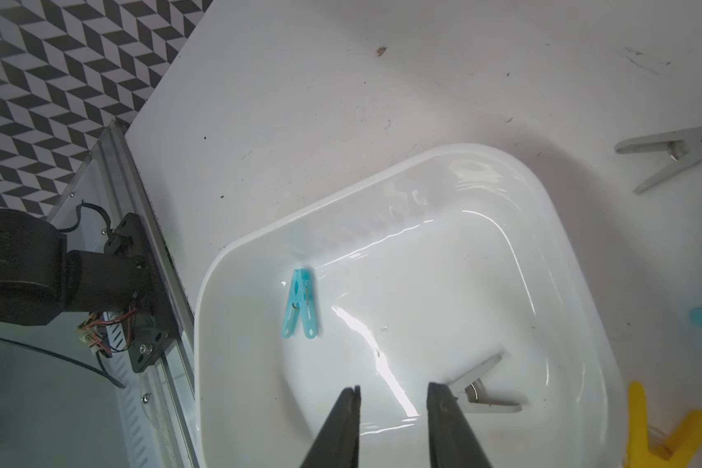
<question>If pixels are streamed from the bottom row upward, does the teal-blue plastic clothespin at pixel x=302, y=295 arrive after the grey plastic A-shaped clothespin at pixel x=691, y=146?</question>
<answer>No.</answer>
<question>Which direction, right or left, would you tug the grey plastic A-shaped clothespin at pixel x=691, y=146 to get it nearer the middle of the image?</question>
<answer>Left.</answer>
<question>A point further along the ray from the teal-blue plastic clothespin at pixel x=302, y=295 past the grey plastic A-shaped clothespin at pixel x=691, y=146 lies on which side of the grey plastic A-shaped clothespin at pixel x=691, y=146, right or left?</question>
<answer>Right.</answer>
